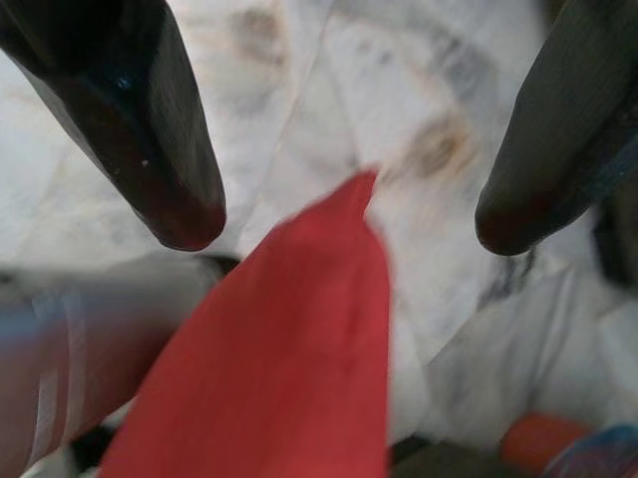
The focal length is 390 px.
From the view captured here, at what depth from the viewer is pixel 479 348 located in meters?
0.824

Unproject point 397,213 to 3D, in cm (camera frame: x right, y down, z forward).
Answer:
(14.8, -5.8, 77.3)

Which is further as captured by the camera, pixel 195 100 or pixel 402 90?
pixel 402 90

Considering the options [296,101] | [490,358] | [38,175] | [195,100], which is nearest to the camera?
[195,100]

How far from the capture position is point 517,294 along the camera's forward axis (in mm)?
842

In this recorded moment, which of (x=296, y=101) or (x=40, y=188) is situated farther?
(x=296, y=101)

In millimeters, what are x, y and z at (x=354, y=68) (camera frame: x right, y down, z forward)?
(62, -333, 743)

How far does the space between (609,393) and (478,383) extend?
34.2 cm

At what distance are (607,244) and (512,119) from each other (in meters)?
0.953

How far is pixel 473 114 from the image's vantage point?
0.821 meters

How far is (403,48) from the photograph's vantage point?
778 mm

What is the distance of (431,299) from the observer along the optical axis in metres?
0.798

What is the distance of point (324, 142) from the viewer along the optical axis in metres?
0.725

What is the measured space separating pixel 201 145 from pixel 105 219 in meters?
0.627

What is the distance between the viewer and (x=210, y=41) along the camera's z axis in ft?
2.199

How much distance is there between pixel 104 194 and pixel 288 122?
32.9 cm

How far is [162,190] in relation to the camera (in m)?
0.068

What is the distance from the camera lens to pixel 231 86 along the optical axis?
679mm

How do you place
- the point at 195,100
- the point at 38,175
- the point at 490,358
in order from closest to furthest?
1. the point at 195,100
2. the point at 38,175
3. the point at 490,358

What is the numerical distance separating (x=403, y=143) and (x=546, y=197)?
28.93 inches

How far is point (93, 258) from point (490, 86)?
32.83 inches

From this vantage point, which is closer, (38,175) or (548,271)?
(38,175)

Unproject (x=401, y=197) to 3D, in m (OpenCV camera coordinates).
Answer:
(0.156, -0.090, 0.775)
